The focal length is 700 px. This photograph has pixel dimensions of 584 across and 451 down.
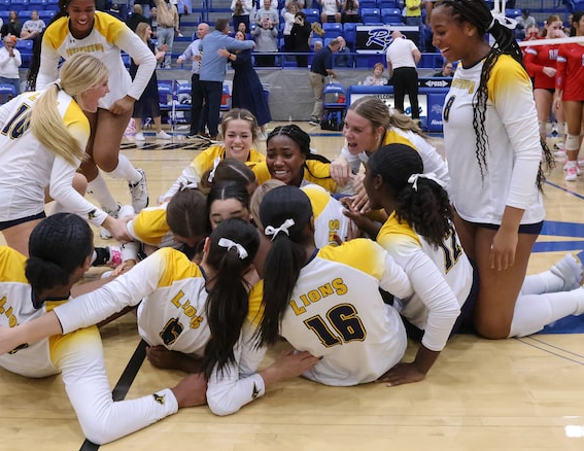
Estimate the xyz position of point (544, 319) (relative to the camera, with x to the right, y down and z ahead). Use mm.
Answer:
(1110, 412, 3147)

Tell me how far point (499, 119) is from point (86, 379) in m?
1.90

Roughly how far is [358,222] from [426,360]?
0.78m

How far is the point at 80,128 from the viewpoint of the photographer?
10.4 feet

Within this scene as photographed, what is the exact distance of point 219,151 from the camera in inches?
150

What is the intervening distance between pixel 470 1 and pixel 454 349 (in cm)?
146

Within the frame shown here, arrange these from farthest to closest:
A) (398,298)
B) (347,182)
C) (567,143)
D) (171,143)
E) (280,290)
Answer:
(171,143) > (567,143) > (347,182) > (398,298) > (280,290)

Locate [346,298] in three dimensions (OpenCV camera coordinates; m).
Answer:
(0.19, 0.25, 2.43)

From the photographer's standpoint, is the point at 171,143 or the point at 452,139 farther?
the point at 171,143

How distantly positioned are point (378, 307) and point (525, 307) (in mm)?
936

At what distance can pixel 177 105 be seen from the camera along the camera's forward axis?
1221cm

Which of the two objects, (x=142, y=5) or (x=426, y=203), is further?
(x=142, y=5)

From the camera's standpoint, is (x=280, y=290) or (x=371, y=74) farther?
(x=371, y=74)

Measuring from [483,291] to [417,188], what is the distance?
670mm

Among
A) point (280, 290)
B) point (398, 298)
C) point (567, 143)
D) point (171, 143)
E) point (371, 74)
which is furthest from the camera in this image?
point (371, 74)

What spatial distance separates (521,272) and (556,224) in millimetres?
2534

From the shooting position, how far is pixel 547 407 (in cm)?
254

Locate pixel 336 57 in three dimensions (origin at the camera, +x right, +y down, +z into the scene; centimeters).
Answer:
(86, -327, 1342)

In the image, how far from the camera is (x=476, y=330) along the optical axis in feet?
10.5

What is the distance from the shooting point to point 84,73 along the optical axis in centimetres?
326

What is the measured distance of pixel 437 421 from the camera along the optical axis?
7.94 feet

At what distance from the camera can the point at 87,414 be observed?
225 centimetres

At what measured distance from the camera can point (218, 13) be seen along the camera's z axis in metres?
17.3
